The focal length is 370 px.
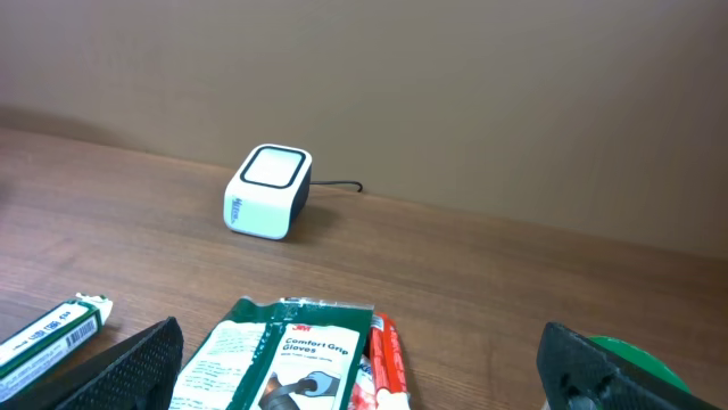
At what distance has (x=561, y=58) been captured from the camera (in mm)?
507

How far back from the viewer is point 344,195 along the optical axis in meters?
0.63

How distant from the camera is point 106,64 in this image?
0.65m

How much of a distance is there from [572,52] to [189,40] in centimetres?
58.1

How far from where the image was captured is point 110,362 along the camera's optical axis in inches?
2.72

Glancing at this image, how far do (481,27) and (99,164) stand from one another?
2.135 ft

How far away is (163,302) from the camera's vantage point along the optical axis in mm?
353

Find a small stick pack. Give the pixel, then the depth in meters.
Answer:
[51,328], 0.277 meters

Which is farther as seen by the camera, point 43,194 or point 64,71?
point 64,71

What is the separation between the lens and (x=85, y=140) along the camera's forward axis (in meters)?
0.72

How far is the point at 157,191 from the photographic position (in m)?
0.56

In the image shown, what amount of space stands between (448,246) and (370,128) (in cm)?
22.9

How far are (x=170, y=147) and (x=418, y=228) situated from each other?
0.49 meters

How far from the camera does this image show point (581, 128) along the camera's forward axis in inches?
21.27

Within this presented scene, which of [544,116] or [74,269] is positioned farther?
[544,116]

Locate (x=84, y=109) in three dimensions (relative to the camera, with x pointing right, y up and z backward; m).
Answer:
(-0.524, 0.178, -0.694)

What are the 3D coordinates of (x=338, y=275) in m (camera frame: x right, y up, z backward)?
(-0.026, -0.082, -0.427)

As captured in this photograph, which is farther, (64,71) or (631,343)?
(64,71)
